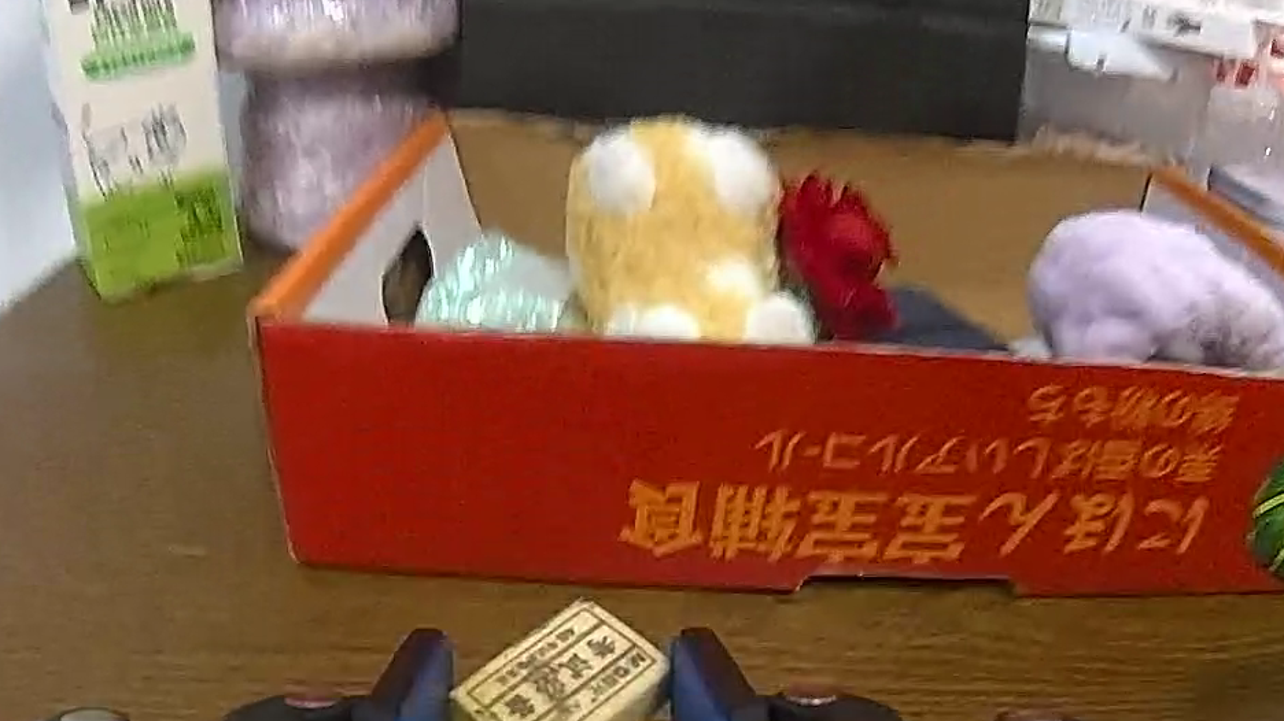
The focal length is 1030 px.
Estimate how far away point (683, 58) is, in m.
0.42
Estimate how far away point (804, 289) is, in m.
0.28
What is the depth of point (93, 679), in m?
0.22
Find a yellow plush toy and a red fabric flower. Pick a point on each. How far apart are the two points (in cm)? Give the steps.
Yellow plush toy: pixel (672, 203), depth ≈ 26.3 cm
Red fabric flower: pixel (831, 240), depth ≈ 28.2 cm
Difference in the image plane ≈ 4.8 cm
Depth difference = 28.2 - 26.3 = 1.9 cm
Total distance = sqrt(difference in the image plane^2 + depth difference^2) = sqrt(4.8^2 + 1.9^2) = 5.2 cm
